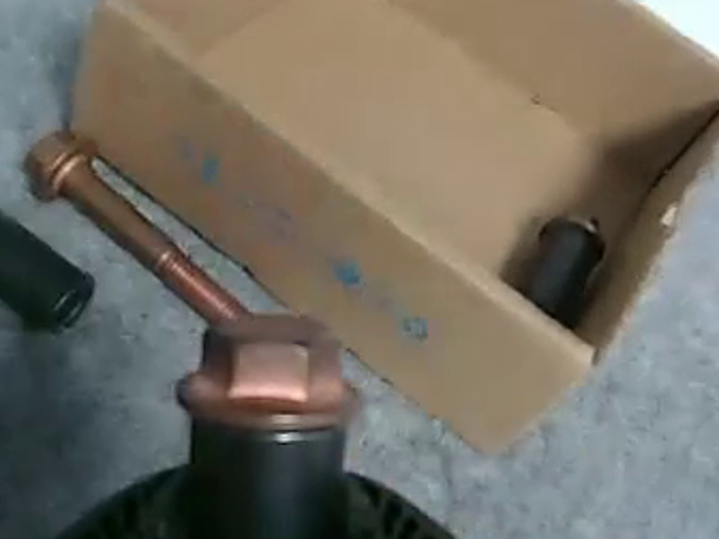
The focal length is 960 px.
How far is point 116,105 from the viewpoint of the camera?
25.5cm

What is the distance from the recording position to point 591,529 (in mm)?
257

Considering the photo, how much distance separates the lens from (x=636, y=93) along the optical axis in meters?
0.337

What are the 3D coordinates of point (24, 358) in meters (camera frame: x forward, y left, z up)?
(0.229, 0.081, -0.021)

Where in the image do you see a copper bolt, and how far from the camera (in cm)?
(264, 381), 10.3 cm

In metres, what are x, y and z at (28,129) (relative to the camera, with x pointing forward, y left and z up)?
(0.271, 0.093, 0.040)

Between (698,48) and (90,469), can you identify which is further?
(698,48)

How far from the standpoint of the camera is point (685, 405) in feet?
0.973

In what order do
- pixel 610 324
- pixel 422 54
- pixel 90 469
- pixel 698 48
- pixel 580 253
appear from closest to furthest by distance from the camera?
pixel 90 469, pixel 610 324, pixel 580 253, pixel 698 48, pixel 422 54

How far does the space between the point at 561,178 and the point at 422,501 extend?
0.141 m

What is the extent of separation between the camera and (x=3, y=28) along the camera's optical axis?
0.291 m

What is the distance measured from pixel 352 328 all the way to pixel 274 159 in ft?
0.168

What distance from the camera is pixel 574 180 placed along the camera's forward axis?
34.0 centimetres

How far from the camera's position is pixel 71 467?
0.712 feet

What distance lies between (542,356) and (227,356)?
0.445ft

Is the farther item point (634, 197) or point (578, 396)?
point (634, 197)

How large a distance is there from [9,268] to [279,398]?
0.146 meters

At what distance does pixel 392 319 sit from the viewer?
24.7 cm
